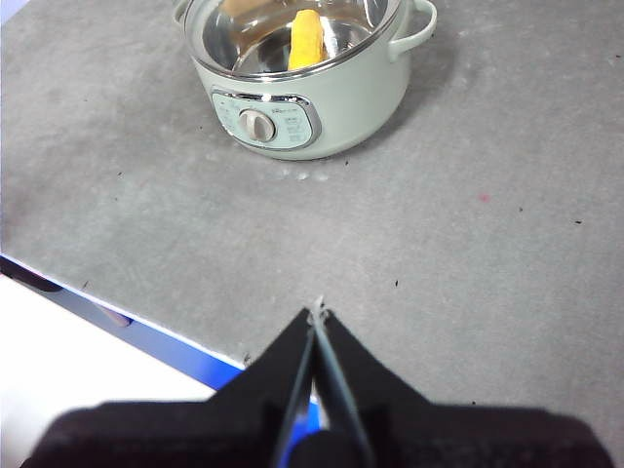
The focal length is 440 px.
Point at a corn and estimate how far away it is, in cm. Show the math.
Location: (304, 40)
Opposite edges: (291, 39), (323, 39)
Apparent size = 323 − 291 = 32 px
Physical size ≈ 3.9 cm
Distance = focal length × physical size / apparent size = 440 × 3.9 / 32 = 53.6 cm
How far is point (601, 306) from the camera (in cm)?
38.4
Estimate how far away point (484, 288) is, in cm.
41.2
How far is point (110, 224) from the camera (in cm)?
53.5
